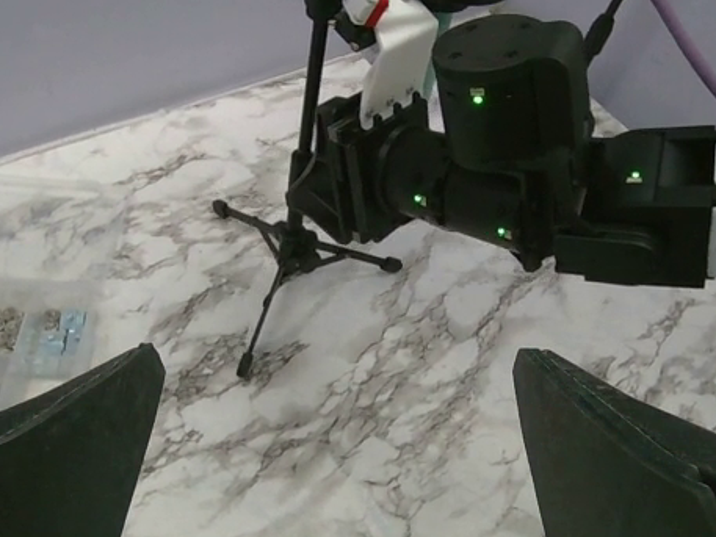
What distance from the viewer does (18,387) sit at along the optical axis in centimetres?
48.2

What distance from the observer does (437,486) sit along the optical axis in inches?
19.80

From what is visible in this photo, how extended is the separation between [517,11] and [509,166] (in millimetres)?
739

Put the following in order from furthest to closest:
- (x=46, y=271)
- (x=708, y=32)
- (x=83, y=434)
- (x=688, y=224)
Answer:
(x=708, y=32) → (x=46, y=271) → (x=688, y=224) → (x=83, y=434)

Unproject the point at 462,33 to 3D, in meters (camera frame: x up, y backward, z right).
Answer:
(0.118, -0.312, 0.053)

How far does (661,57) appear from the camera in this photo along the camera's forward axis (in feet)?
2.594

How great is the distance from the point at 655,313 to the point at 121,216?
1.847 feet

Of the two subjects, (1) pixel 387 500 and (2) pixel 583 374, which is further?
(1) pixel 387 500

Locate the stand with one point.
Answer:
[309,108]

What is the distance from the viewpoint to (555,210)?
0.321 meters

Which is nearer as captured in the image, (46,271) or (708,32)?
(46,271)

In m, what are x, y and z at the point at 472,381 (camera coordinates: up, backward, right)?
(-0.105, -0.566, 0.106)

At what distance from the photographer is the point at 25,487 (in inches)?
3.55

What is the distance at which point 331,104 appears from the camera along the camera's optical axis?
0.383 m

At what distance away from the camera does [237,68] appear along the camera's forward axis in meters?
0.731

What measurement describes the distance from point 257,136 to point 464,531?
0.465 m

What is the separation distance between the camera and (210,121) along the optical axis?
0.703 m

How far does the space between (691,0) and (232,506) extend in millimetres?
757
